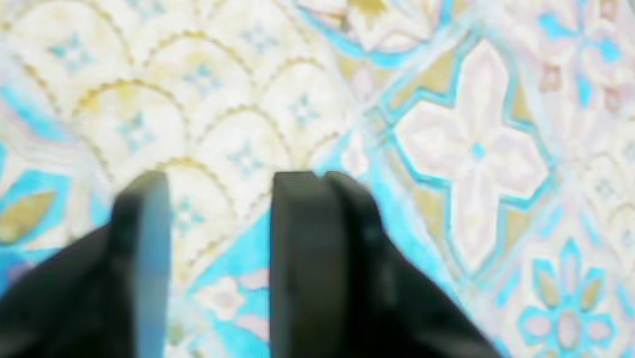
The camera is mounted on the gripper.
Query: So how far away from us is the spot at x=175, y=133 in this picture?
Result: 200 millimeters
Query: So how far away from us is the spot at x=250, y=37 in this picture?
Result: 221 millimeters
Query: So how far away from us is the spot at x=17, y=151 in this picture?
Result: 172 millimeters
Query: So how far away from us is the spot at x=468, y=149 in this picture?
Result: 274 millimeters
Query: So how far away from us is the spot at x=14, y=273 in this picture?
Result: 166 millimeters
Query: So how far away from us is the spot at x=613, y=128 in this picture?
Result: 334 millimeters
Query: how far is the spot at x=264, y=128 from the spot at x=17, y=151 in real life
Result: 78 millimeters
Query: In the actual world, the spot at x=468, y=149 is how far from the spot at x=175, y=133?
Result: 125 millimeters
